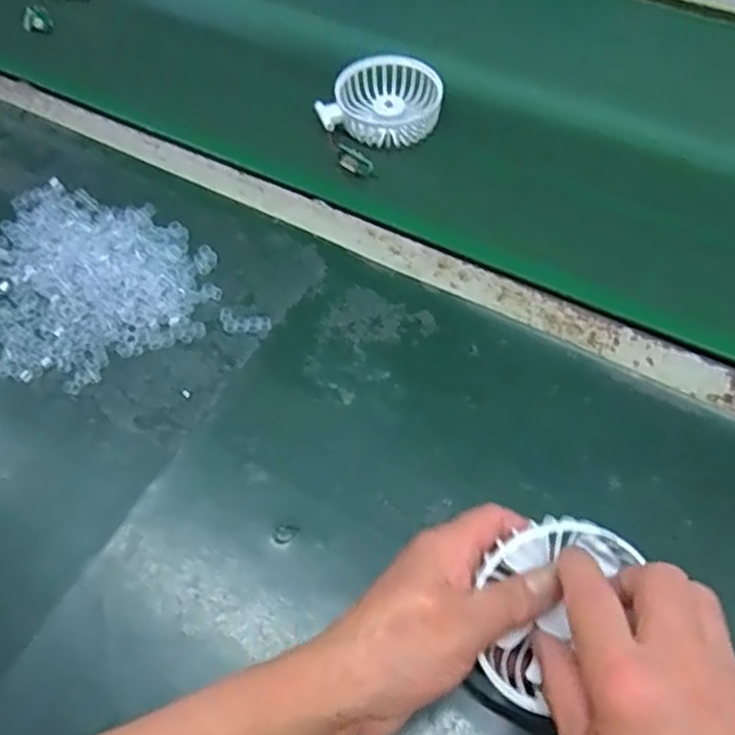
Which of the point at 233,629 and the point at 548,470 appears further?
the point at 548,470

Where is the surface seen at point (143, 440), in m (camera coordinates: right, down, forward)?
(-0.144, 0.047, 0.452)

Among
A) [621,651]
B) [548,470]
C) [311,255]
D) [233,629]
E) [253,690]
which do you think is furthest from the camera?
[311,255]

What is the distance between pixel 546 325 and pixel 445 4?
18.60 inches

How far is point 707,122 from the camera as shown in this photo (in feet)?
2.167

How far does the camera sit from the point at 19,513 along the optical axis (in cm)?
43.3

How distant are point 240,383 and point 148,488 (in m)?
0.089

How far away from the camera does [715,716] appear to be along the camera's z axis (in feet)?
0.831

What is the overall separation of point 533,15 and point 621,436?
0.508 meters

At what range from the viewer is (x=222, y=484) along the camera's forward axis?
43.6 centimetres

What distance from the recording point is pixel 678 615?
0.283m

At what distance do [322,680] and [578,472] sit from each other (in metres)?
0.213

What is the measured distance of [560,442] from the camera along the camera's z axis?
0.444 metres

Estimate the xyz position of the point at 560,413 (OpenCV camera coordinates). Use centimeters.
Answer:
(12.4, 2.9, 45.3)

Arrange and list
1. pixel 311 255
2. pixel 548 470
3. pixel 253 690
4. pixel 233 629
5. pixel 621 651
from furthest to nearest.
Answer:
pixel 311 255
pixel 548 470
pixel 233 629
pixel 253 690
pixel 621 651

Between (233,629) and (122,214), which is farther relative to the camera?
(122,214)

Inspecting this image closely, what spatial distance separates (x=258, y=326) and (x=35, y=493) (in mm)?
178

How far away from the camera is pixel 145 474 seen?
1.451 feet

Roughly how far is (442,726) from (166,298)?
0.327m

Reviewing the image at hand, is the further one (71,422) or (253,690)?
(71,422)

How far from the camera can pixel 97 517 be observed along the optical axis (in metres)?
0.428

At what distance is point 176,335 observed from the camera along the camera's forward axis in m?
0.489

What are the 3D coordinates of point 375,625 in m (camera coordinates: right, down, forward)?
(0.003, 0.113, 0.306)
